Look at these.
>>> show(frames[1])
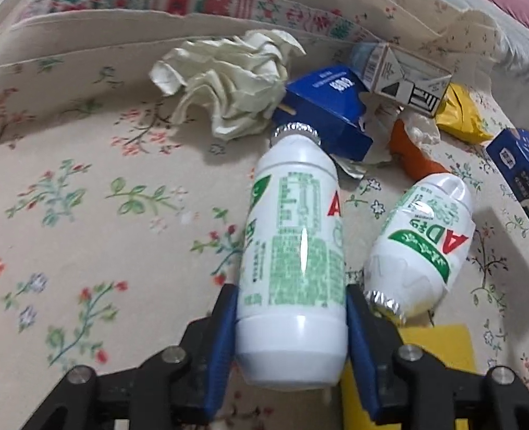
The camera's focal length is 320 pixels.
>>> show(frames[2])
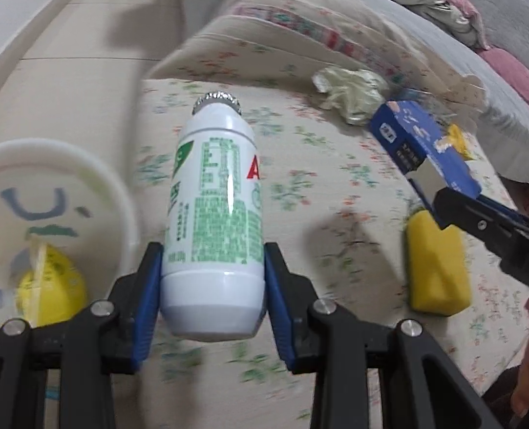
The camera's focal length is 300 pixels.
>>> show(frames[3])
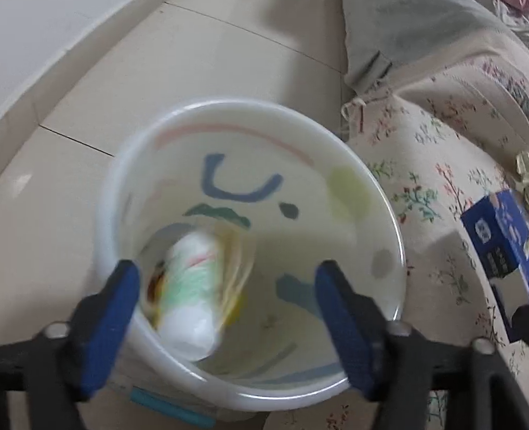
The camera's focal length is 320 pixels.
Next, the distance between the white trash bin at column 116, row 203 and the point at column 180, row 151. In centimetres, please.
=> 8.2 centimetres
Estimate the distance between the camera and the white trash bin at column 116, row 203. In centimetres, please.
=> 13.7 centimetres
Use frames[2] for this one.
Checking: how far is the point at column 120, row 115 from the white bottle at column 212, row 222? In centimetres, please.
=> 68.5 centimetres
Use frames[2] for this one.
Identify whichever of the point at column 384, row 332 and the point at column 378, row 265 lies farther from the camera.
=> the point at column 378, row 265
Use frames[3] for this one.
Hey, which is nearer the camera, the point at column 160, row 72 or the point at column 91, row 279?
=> the point at column 91, row 279
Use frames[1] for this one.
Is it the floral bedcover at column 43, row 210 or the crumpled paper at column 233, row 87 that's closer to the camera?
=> the floral bedcover
